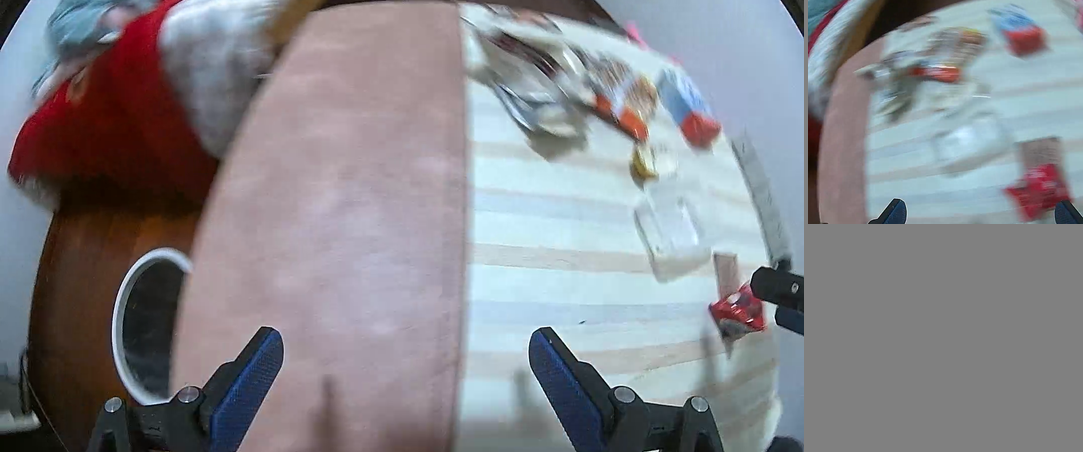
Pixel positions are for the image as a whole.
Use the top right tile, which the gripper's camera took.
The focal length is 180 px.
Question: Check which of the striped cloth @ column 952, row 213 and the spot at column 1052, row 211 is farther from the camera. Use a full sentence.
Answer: Seen from the camera, of the striped cloth @ column 952, row 213 and the spot at column 1052, row 211 the further one is the striped cloth @ column 952, row 213.

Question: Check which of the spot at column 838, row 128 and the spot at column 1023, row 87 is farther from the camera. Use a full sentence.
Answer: Seen from the camera, of the spot at column 838, row 128 and the spot at column 1023, row 87 the further one is the spot at column 838, row 128.

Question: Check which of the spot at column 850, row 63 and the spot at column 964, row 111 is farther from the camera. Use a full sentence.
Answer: Seen from the camera, of the spot at column 850, row 63 and the spot at column 964, row 111 the further one is the spot at column 850, row 63.

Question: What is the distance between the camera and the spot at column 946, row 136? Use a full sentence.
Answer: The camera's distance to the spot at column 946, row 136 comes out to 0.219 meters.

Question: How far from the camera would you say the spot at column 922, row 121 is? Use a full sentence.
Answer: Along the camera's viewing axis, the spot at column 922, row 121 is 0.243 meters out.

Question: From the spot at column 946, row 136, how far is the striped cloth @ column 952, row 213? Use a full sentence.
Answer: A string stretched from the spot at column 946, row 136 to the striped cloth @ column 952, row 213 would measure 0.091 meters.

